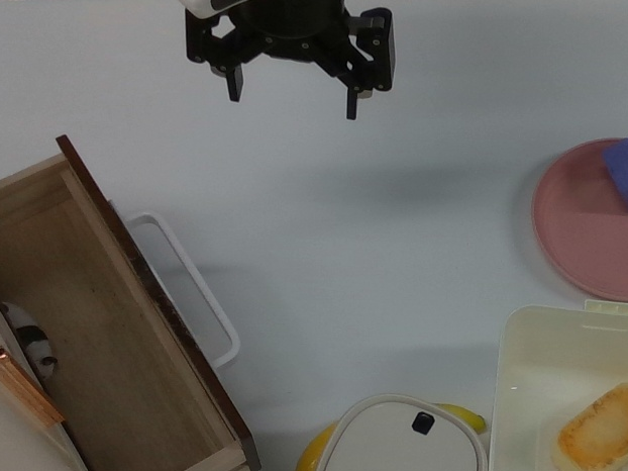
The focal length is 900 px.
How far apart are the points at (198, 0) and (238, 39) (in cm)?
14.3
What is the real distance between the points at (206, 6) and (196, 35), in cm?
12.8
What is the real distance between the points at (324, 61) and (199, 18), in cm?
9.0
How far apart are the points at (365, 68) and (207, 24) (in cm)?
11.7
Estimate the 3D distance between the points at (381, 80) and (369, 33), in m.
0.045
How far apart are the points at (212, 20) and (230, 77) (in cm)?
5.7
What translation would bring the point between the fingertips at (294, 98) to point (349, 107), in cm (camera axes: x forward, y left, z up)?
-1.7, -4.6, -1.1
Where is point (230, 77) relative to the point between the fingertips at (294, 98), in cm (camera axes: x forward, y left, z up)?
-3.4, 4.3, 0.7
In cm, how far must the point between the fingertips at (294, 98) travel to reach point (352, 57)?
6.9
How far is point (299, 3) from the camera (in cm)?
56.9
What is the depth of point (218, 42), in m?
0.666
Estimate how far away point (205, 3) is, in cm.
51.7
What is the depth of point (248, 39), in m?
0.634
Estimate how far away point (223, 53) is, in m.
0.658
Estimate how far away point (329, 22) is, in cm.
60.1
